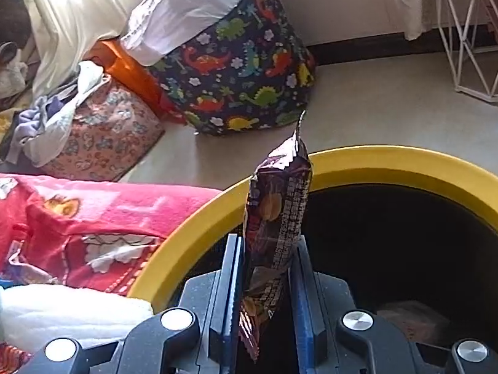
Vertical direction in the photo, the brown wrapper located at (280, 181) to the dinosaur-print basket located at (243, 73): up.
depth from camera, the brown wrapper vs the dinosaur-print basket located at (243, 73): closer
